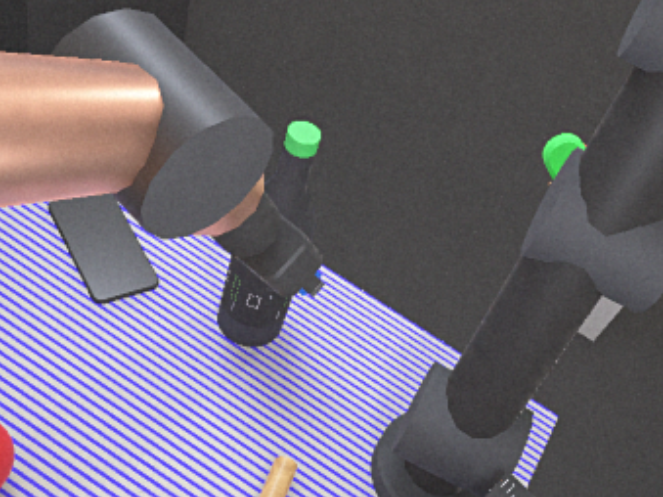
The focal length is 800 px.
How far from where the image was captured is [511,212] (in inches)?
98.52

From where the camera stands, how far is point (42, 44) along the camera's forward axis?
194.7 cm

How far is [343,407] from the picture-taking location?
913 millimetres

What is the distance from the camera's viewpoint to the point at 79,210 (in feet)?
3.26

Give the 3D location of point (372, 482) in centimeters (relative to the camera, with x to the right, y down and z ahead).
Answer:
(4.5, 25.0, 85.8)

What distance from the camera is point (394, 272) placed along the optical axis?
2.22 metres

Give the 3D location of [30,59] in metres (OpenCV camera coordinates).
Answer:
(-0.116, -0.073, 0.329)

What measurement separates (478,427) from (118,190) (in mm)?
470

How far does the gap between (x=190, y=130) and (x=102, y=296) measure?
597mm

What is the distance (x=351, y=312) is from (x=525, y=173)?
178.7 cm

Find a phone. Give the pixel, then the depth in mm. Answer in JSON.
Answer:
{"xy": [102, 247], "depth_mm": 968}

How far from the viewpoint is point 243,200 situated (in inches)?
17.83

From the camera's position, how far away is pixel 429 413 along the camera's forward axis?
757 mm

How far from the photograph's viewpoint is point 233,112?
1.249 feet
